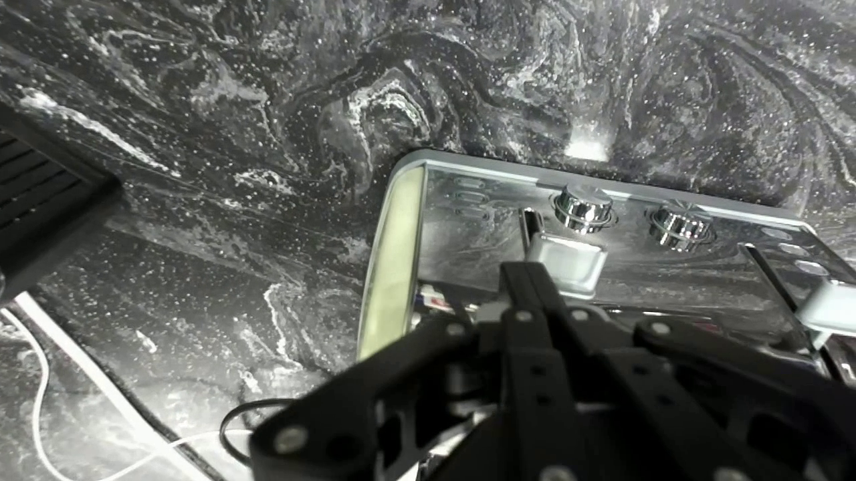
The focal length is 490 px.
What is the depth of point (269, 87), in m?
0.30
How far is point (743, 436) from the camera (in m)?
0.10
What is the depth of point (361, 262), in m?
0.36
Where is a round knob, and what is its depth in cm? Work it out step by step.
Pixel: (584, 202)
Edge pixels: (555, 205), (611, 205)
Size in the image = 611 - 555 = 56 px
Physical size ≈ 2.9 cm
Distance from the camera = focal length × physical size / size in the image = 490 × 2.9 / 56 = 25.4 cm
